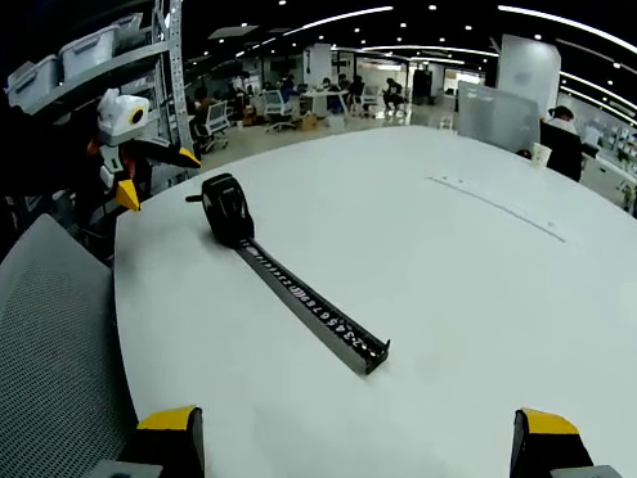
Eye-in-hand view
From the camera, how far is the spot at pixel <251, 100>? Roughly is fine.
Around 4.88 metres.
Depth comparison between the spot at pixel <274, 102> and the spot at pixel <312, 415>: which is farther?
The spot at pixel <274, 102>.
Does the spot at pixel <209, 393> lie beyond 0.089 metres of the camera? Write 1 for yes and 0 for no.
1
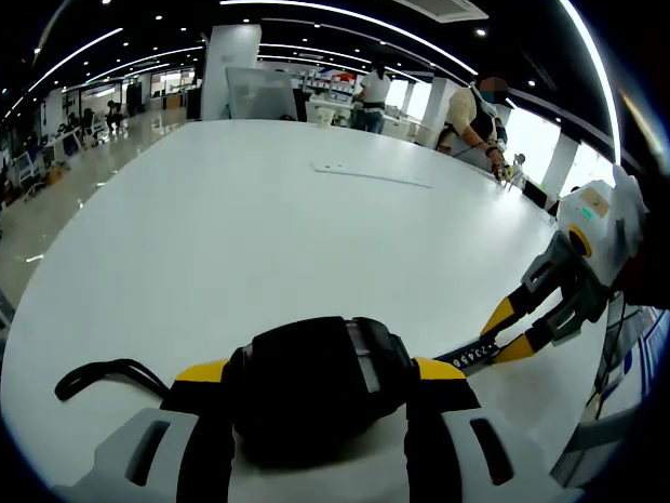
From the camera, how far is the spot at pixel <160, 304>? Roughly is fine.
Around 0.15 metres.
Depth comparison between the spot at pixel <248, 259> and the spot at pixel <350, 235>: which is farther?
The spot at pixel <350, 235>.
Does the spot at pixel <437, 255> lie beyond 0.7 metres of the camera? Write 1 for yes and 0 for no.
0
